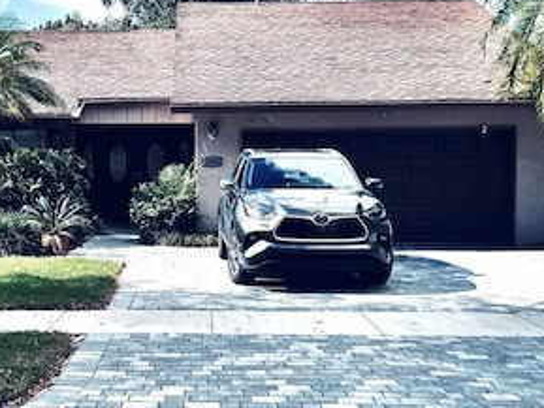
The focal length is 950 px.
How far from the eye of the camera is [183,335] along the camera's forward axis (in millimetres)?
8705

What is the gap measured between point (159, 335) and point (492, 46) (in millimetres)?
13735

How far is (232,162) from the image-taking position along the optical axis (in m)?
17.8

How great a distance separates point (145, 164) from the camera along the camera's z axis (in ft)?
71.4

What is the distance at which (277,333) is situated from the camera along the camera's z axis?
29.2 ft

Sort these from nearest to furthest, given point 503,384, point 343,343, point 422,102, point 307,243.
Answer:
point 503,384, point 343,343, point 307,243, point 422,102

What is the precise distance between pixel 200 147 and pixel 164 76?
404cm

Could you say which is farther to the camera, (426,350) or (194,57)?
(194,57)

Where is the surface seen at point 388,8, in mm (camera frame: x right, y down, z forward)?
(2713, -4607, 22765)

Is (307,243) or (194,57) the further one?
(194,57)

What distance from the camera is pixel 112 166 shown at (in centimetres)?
2182

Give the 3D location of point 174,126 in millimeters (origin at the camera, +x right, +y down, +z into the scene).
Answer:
(-2216, -1749, 21342)

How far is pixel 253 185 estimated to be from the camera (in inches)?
505

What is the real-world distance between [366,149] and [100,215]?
703 centimetres

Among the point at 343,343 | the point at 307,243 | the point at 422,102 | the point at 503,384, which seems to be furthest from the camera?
the point at 422,102

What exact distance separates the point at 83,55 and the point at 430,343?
15.8 meters

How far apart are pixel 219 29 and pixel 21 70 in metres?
4.84

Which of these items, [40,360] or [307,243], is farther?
[307,243]

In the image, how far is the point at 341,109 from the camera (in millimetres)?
17792

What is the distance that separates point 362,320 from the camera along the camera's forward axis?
9688mm

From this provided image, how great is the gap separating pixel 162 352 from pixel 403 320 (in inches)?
114

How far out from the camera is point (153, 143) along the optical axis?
2178 centimetres

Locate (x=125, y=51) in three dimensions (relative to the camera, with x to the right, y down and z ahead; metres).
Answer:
(-3.58, -3.73, 22.88)
